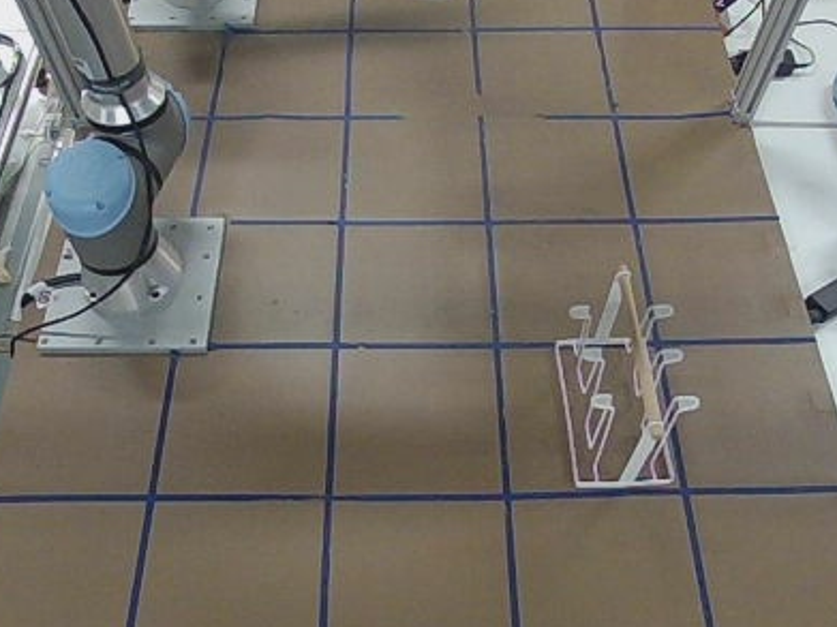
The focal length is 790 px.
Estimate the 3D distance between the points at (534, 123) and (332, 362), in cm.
59.9
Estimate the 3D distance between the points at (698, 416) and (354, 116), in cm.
79.0
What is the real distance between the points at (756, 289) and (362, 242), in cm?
62.2
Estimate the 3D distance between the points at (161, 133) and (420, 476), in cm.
59.4
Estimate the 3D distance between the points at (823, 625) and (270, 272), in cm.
91.5
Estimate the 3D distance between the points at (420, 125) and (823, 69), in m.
0.843
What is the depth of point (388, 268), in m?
1.252
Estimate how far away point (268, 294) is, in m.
1.227
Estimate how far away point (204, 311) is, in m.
1.197
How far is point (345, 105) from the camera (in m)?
1.437
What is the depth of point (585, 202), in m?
1.314
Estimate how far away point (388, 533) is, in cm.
103.6
